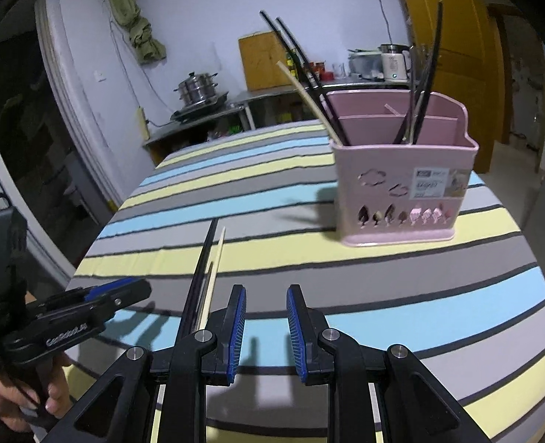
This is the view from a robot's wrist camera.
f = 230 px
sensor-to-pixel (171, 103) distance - 1542 millimetres
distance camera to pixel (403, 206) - 191 millimetres
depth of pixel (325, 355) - 68 millimetres
